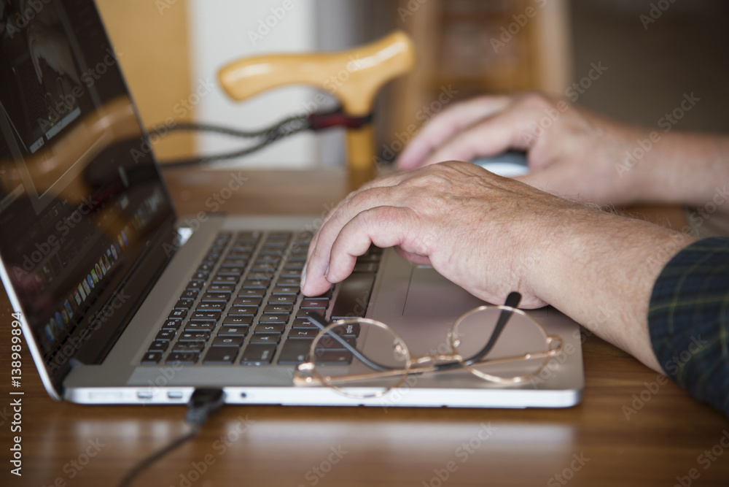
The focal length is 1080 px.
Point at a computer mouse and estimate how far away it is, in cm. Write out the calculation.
Location: (505, 163)
Edge pixels: (471, 161), (528, 165)
Span in the image = √((528 - 471)² + (165 - 161)²) = 57 px
Actual span ≈ 3.9 cm
Distance = focal length · actual span / span in the image = 1080 · 3.9 / 57 = 73.9 cm
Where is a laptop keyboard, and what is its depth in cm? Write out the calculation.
Location: (257, 306)
Edge pixels: (152, 341), (373, 277)
Span in the image = √((373 - 152)² + (341 - 277)²) = 230 px
Actual span ≈ 12.6 cm
Distance = focal length · actual span / span in the image = 1080 · 12.6 / 230 = 59.2 cm
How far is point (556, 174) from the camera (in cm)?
71.4
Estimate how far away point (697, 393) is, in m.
0.503
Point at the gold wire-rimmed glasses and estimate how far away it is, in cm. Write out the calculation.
Location: (399, 363)
Edge pixels: (298, 365), (560, 339)
Span in the image = √((560 - 298)² + (365 - 339)²) = 263 px
Actual span ≈ 12.9 cm
Distance = focal length · actual span / span in the image = 1080 · 12.9 / 263 = 53.0 cm
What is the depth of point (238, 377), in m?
0.518
